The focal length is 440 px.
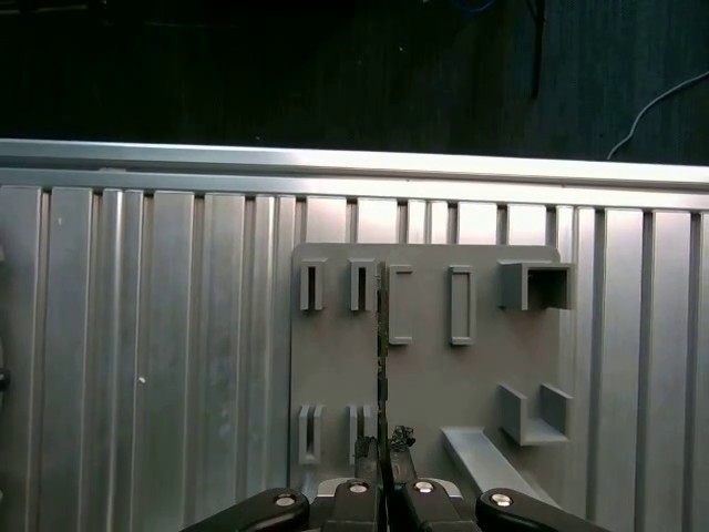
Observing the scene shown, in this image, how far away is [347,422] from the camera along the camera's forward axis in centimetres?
33.3

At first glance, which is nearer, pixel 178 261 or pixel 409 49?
pixel 178 261

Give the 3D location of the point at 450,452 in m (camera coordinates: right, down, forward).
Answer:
(0.071, 0.132, 0.319)

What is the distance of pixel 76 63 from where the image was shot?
113.3cm

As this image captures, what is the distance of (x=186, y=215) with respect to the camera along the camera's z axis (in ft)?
1.113

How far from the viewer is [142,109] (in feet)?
3.731

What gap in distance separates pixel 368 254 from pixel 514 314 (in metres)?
0.121

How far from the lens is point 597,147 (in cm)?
118.6

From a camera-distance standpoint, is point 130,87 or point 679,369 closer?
point 679,369

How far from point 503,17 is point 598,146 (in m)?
0.437

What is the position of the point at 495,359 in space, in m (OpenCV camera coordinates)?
(0.109, 0.067, 0.336)

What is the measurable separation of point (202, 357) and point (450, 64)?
110.5 centimetres

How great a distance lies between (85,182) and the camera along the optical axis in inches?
13.24

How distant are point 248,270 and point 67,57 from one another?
1.176m

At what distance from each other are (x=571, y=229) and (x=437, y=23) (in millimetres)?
1042

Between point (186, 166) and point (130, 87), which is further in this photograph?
point (130, 87)

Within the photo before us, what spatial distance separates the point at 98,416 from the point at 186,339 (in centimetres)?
9.1

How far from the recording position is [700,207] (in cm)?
35.0

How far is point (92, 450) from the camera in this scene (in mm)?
336

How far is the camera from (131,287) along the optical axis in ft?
1.104

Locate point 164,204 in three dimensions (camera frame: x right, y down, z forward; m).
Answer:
(-0.146, -0.052, 0.339)
